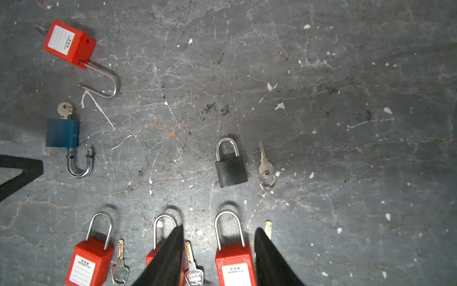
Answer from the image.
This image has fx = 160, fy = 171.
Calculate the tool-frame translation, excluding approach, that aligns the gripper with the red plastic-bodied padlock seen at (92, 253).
Left by 0.145 m and down by 0.105 m

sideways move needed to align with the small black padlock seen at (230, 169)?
Right by 0.016 m

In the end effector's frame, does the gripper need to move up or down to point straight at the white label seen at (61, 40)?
Up

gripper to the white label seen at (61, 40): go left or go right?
Left

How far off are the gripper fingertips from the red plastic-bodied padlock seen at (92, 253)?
0.187 m

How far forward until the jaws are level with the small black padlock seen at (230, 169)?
0.087 m

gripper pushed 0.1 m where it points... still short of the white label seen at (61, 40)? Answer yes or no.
Yes

